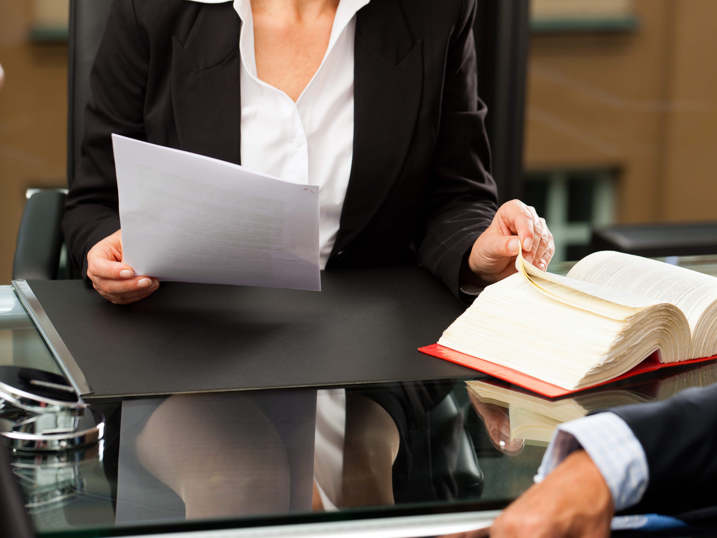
The camera's distance to the shirt cuff at pixel column 603, row 454 comes out to 40 inches.
